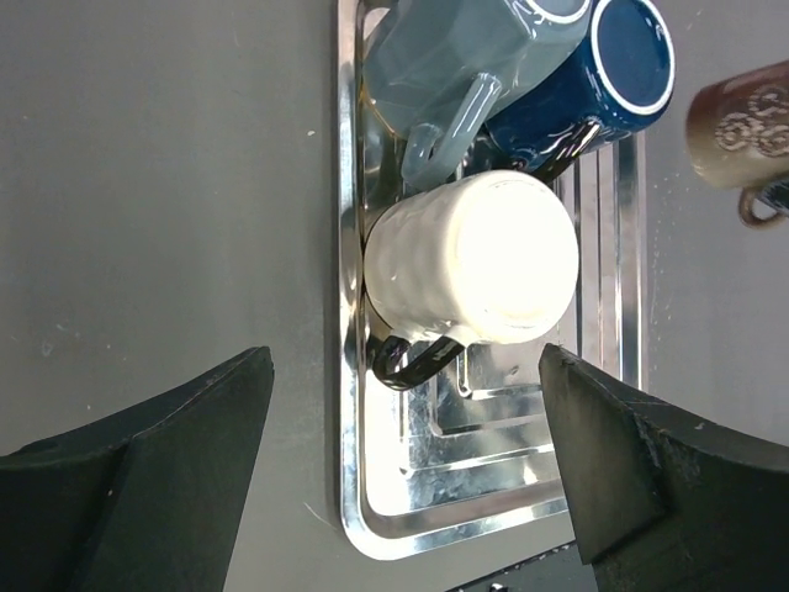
Q: Would lining up on the grey-blue mug at (448, 62) mean heading right?
A: Yep.
Q: The metal tray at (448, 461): left or right of the hand?
A: Right.
Q: Would you say the dark mug at (612, 89) is less than 400 mm from the gripper's fingertips?
A: Yep.
Q: Camera-to-grey-blue mug at (448, 62) range? [mm]
A: ~224 mm.
Q: Measured only along the gripper's pointing direction, how far away from the fingertips is the metal tray? [mm]
A: ~36 mm.
